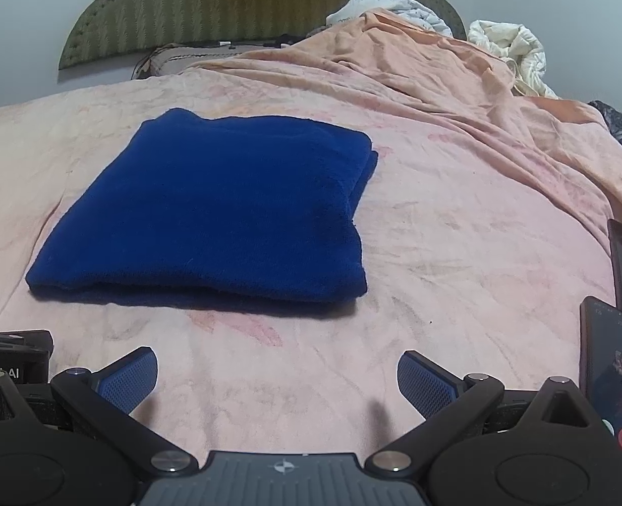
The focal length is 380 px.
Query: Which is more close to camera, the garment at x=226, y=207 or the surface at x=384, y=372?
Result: the surface at x=384, y=372
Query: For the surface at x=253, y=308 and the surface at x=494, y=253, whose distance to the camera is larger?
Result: the surface at x=494, y=253
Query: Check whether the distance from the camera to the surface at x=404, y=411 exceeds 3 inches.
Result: yep
